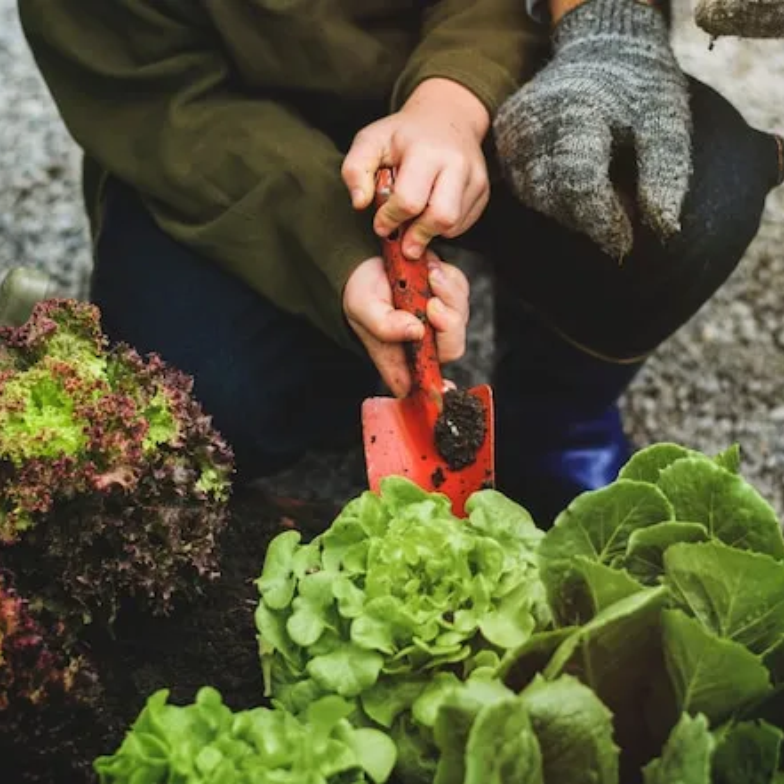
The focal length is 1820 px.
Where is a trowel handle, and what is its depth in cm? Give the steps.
Position in the image: (411, 301)
Opposite edges: (381, 169), (436, 408)
Apparent size = √((436 − 381)² + (408 − 169)²) = 245 px
Actual size ≈ 15.7 cm
Distance from the camera = focal length × actual size ÷ apparent size = 1820 × 15.7 ÷ 245 = 116.6 cm
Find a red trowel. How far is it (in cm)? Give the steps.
Position in the image: (429, 408)
Opposite edges: (383, 169), (457, 514)
Apparent size = √((457 − 383)² + (514 − 169)²) = 353 px
Actual size ≈ 22.7 cm
Distance from the camera = focal length × actual size ÷ apparent size = 1820 × 22.7 ÷ 353 = 117.0 cm
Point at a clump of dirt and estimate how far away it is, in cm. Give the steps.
Position in the image: (459, 429)
Opposite edges: (456, 470), (463, 390)
Apparent size = √((463 − 456)² + (470 − 390)²) = 80 px
Actual size ≈ 5.1 cm
Distance from the camera = focal length × actual size ÷ apparent size = 1820 × 5.1 ÷ 80 = 116.0 cm
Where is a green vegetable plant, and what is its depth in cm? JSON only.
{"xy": [75, 466], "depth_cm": 102.9}
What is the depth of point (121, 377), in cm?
108.6
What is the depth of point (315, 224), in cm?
123.1
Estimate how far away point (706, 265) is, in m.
1.315
